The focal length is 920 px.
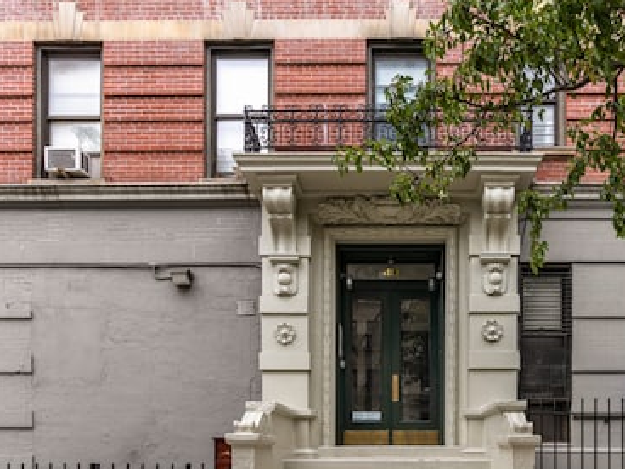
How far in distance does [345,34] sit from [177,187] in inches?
119

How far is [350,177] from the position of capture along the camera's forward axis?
37.0 feet

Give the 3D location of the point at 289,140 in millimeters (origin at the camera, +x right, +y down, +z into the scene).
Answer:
(-294, -1216, 11845)

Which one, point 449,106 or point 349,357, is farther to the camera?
point 349,357

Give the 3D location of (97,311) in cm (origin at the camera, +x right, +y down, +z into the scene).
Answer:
(-283, 102, 1231)

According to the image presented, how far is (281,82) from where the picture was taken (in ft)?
40.4

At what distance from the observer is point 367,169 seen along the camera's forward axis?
1092 cm

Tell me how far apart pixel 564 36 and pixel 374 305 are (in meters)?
5.91

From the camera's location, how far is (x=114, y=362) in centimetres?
1229

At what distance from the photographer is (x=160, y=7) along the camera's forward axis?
12.4m

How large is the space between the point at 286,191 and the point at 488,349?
326 cm

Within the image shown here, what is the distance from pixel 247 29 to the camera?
12310 mm

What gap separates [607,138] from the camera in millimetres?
8519

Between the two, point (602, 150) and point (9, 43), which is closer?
point (602, 150)

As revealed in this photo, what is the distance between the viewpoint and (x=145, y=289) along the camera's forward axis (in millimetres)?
12282

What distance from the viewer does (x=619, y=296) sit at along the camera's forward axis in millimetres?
11981

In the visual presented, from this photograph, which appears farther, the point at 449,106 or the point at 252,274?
the point at 252,274

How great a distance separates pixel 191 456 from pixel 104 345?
72.4 inches

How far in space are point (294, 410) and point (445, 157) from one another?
399 centimetres

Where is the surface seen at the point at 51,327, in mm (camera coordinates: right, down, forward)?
(-3432, 1215, 12322)

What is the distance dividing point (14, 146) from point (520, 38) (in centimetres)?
736
